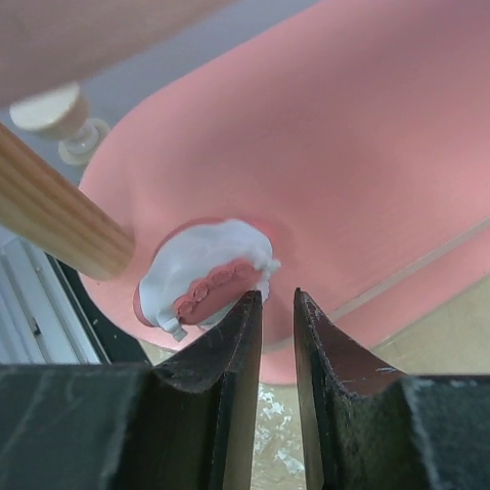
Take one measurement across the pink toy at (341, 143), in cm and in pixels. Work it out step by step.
Real size ≈ 24.2 cm
Opposite edges: (277, 27), (432, 308)
Size in the image = √((432 − 277)² + (308 − 27)²) = 321 px
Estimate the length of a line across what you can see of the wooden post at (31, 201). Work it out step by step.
Real size ≈ 2.8 cm
Opposite edges: (8, 228), (57, 172)
Size in the image = √((57 − 8)² + (228 − 172)²) = 74 px
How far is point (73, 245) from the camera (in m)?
0.173
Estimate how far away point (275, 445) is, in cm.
33.5
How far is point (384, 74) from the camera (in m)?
0.223
